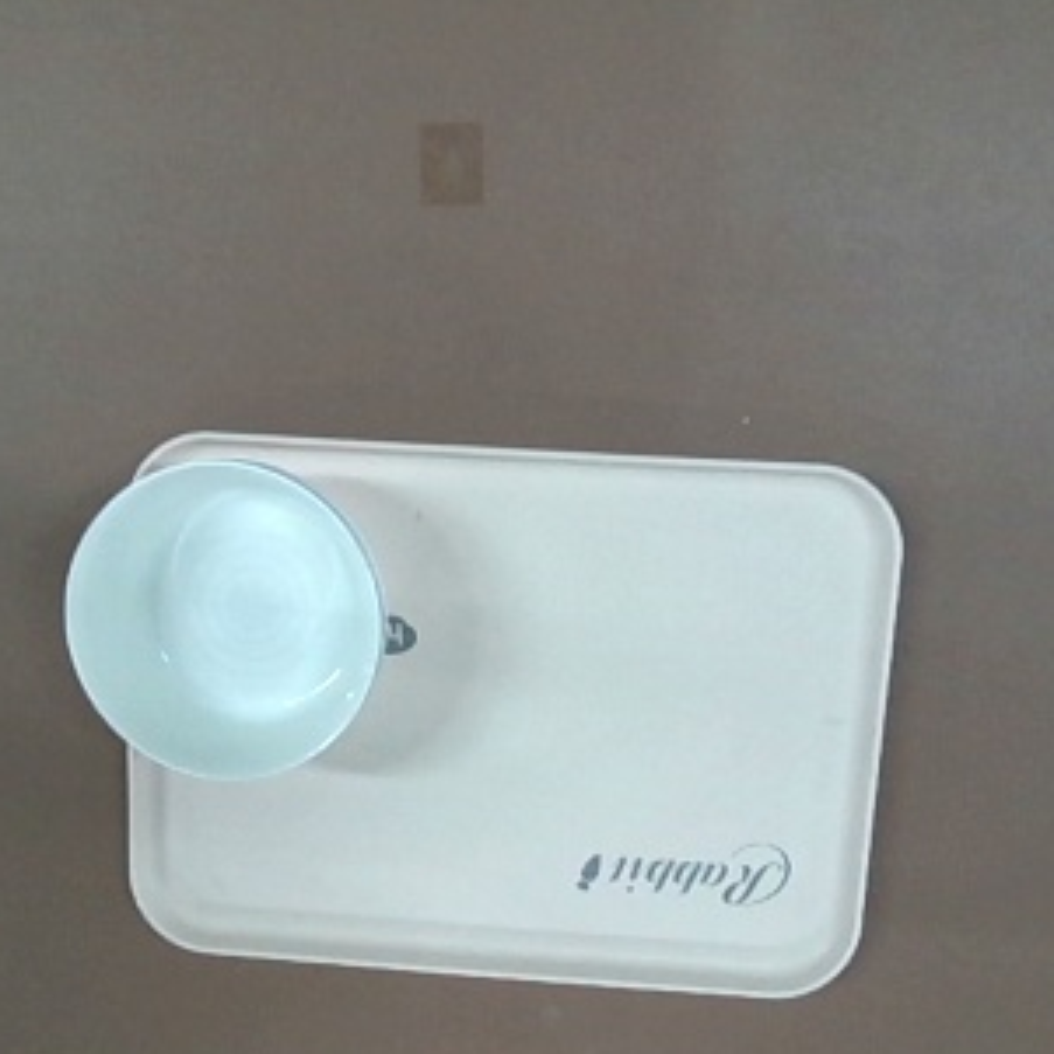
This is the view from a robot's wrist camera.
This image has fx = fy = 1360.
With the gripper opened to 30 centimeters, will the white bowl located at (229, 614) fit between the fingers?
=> yep
